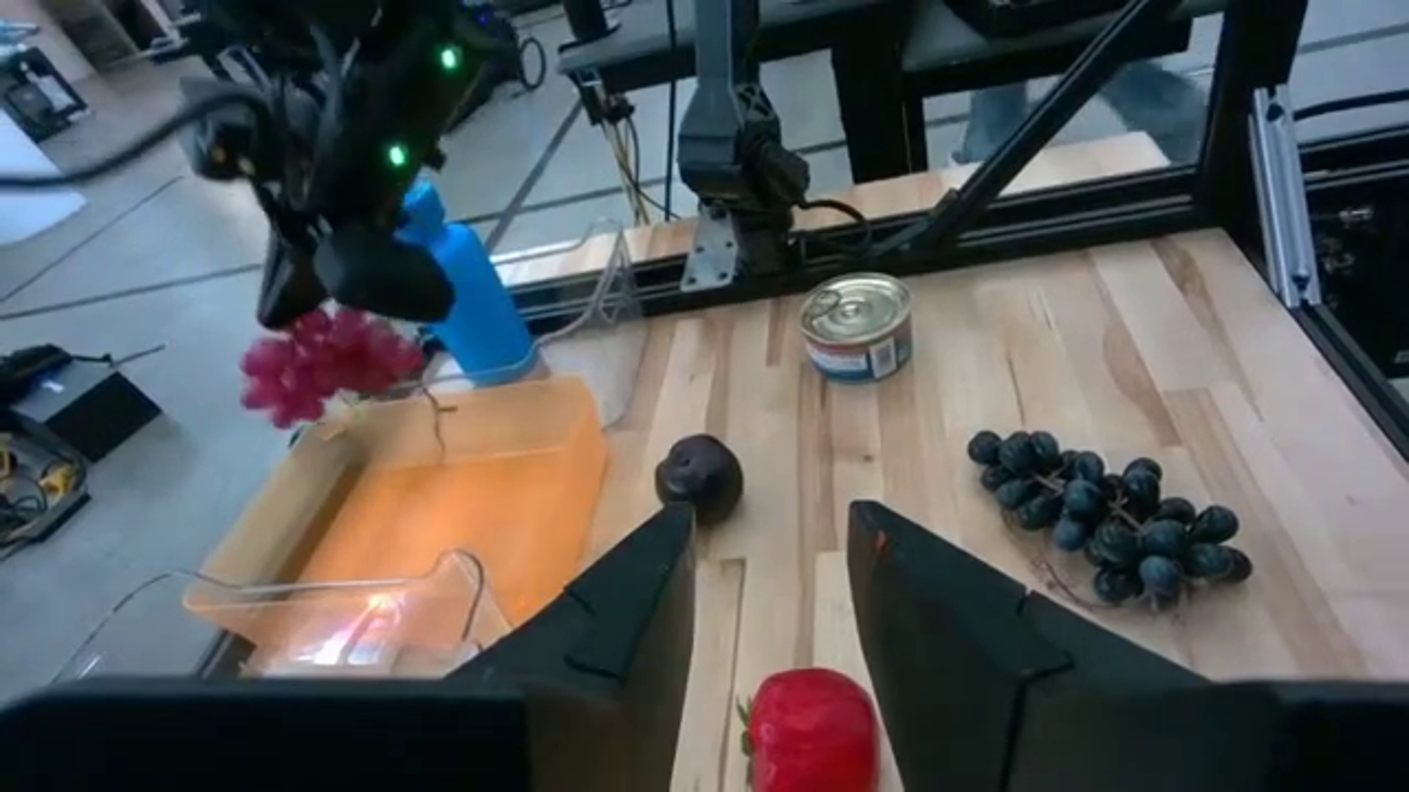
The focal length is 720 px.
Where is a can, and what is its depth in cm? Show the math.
Pixel: (859, 333)
Edge pixels: (802, 327), (910, 327)
Span in pixels = 910 − 802 = 108 px
Physical span ≈ 7.9 cm
Depth = focal length × physical span ÷ span in pixels = 720 × 7.9 ÷ 108 = 52.7 cm
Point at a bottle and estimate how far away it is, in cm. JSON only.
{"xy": [487, 339], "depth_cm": 63.1}
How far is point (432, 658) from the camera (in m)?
0.454
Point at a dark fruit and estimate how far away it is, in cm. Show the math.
Pixel: (696, 471)
Edge pixels: (668, 456), (735, 501)
Span in pixels = √((735 − 668)² + (501 − 456)²) = 81 px
Physical span ≈ 5.3 cm
Depth = focal length × physical span ÷ span in pixels = 720 × 5.3 ÷ 81 = 47.1 cm
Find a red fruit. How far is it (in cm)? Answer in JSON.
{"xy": [815, 735], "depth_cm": 30.3}
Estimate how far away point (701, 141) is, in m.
0.572
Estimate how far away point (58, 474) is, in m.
2.449
